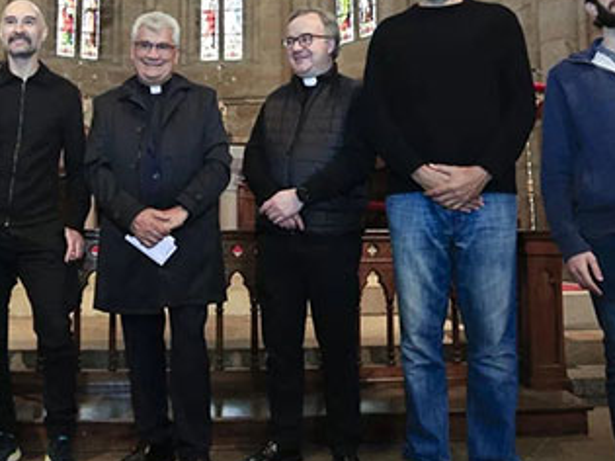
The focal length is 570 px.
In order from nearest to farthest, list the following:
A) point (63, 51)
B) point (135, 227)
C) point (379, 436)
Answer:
point (135, 227), point (379, 436), point (63, 51)

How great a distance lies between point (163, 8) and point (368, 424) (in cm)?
1357

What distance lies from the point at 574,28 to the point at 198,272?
23.4 feet

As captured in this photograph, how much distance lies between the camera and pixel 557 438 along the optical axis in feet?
9.42

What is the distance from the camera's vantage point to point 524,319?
126 inches

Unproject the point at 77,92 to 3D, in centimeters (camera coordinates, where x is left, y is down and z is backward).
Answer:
(90, -54, -206)

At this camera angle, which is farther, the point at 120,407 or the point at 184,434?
the point at 120,407

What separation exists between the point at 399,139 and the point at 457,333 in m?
1.62

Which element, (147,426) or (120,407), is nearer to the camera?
(147,426)

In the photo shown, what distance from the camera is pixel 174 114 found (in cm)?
210

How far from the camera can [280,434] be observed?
2.26 meters

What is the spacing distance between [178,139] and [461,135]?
97cm

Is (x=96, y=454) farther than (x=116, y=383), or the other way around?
(x=116, y=383)

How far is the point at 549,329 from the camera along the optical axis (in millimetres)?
3177

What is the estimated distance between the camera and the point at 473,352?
2052 millimetres

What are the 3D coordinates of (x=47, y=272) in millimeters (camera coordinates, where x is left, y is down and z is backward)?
(952, 158, -1945)

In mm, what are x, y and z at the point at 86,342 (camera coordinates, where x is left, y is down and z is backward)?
(1316, 675, -3219)

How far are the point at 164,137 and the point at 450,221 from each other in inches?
41.0

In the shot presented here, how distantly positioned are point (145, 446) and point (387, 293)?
1.52 meters

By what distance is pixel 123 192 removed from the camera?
1974 mm

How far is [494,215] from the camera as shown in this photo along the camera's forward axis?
1985mm

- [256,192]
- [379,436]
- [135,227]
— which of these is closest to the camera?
[135,227]

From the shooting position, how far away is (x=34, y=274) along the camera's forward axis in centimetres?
193
